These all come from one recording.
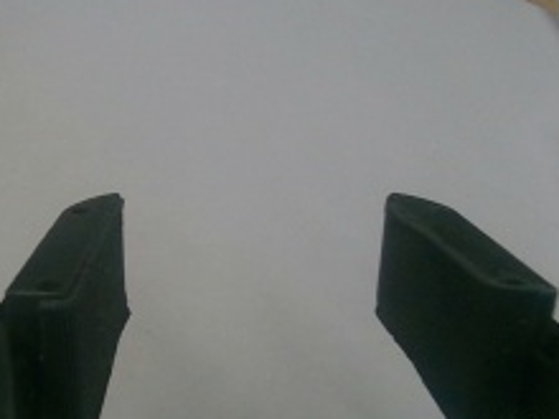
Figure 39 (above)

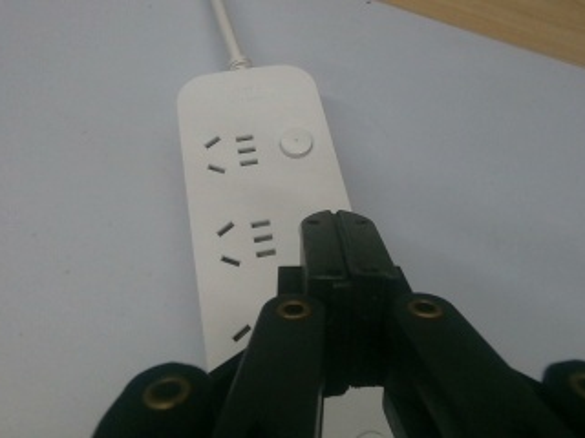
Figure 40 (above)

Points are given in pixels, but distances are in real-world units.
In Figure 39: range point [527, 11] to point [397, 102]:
0.18 m
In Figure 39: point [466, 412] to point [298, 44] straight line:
0.29 m
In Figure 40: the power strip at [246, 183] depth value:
0.17 m
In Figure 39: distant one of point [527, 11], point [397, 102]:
point [527, 11]
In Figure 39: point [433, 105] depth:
0.31 m
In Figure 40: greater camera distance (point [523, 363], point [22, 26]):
point [22, 26]
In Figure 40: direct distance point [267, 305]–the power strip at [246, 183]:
0.10 m
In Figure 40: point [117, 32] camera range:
0.24 m
